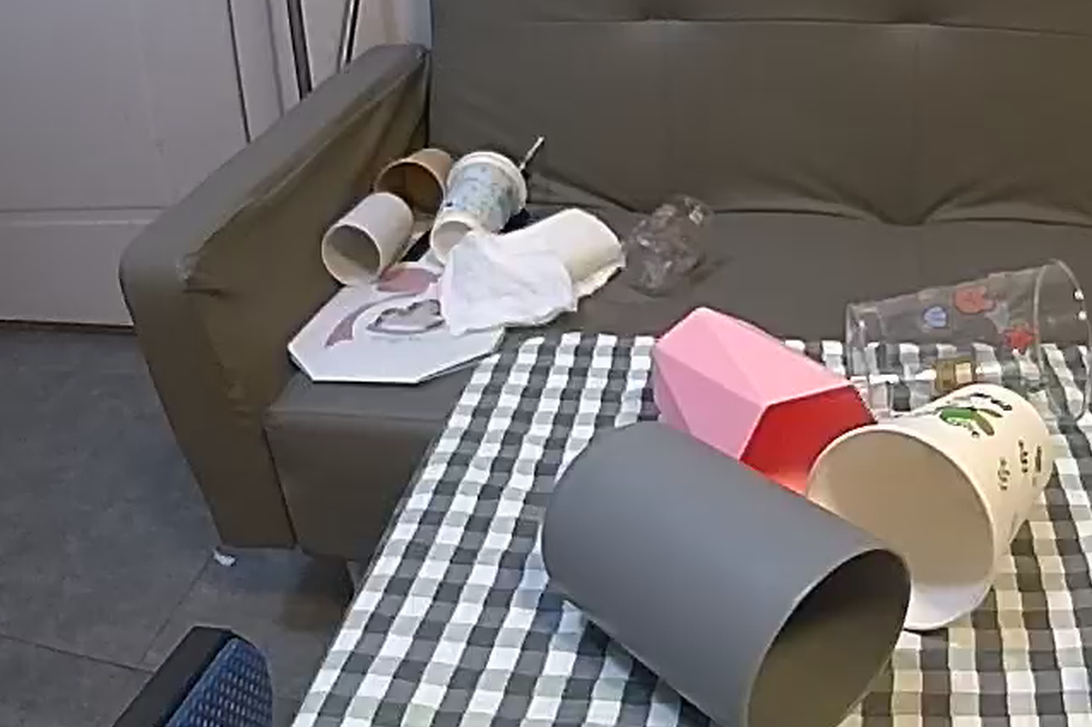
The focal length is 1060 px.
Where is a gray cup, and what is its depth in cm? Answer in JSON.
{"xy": [723, 609], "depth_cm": 27.8}
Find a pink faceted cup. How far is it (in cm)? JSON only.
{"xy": [748, 396], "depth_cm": 37.6}
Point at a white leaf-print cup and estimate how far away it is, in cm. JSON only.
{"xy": [945, 498], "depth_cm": 33.1}
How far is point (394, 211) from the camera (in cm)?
110.8
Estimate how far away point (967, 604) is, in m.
0.330
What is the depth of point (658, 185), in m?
1.250
